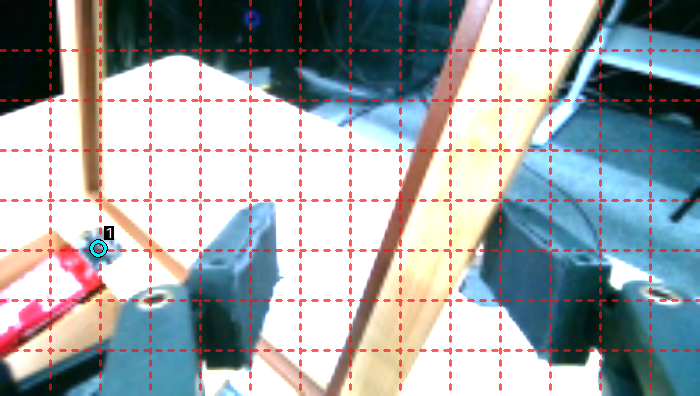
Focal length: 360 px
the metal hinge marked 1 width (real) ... 2.1 centimeters
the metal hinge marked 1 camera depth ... 20.5 centimeters
